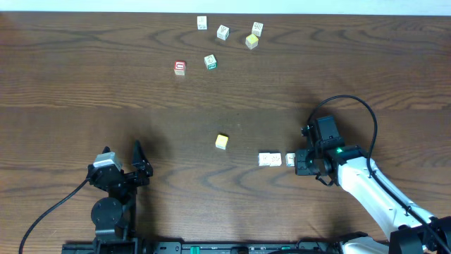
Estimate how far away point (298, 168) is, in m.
0.80
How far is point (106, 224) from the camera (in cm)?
57.9
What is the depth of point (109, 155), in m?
0.76
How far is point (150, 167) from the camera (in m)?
0.74
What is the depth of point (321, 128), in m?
0.69
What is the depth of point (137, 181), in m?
0.71
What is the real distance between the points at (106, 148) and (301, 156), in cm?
46.9
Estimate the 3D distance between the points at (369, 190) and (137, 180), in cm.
46.2
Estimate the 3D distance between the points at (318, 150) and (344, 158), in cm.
14.7
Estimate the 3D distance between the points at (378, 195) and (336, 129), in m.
0.20
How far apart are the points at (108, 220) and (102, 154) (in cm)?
19.4
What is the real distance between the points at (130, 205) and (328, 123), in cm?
45.5
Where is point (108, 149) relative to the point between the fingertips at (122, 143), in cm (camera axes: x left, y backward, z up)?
3.4, -0.3, -1.5
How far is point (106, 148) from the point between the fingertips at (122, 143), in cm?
3.8
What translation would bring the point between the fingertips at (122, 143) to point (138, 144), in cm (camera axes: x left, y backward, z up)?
-4.1, 1.8, -0.1
